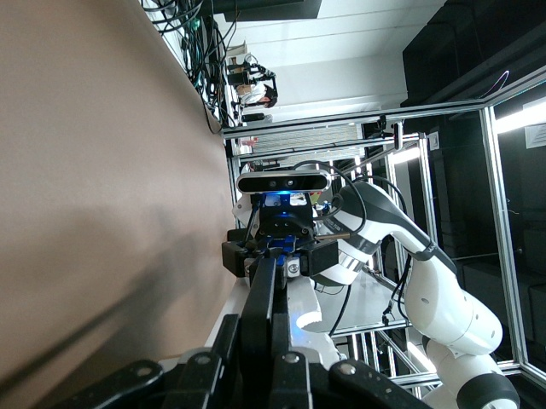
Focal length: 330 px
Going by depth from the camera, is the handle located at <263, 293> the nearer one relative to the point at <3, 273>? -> Yes.
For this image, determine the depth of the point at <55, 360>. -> 23.8 cm.
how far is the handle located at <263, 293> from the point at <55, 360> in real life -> 18.4 cm.
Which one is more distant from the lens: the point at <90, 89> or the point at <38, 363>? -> The point at <90, 89>.
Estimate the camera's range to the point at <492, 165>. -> 139.6 cm.
